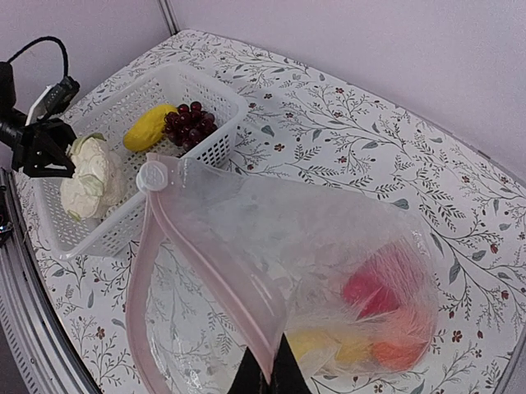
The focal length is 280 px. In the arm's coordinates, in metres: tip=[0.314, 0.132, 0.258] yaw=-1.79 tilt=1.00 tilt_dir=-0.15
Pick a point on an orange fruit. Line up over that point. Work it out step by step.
Orange fruit: at (395, 352)
Going straight down, the gripper lands at: (290, 347)
Offset right in the image ≈ 0.128 m
Offset up in the image ≈ -0.022 m
Image right, in the arm's axes = (cos(yaw), sin(yaw)) = (cos(-1.79), sin(-1.79)) = (-0.217, -0.976)
Image up, in the arm's axes = (-sin(yaw), cos(yaw)) = (0.976, -0.217)
Move = offset right * image right + offset up * image up = 0.128 * (-0.217, -0.976) + (-0.022) * (0.976, -0.217) = (-0.049, -0.120) m
Target = tip + move = (0.314, 0.132) + (-0.049, -0.120) = (0.265, 0.012) m
Length of the move = sqrt((-0.049)^2 + (-0.120)^2) = 0.130 m
Lined up before the move (within 0.02 m)? 0.130 >= 0.02, so no
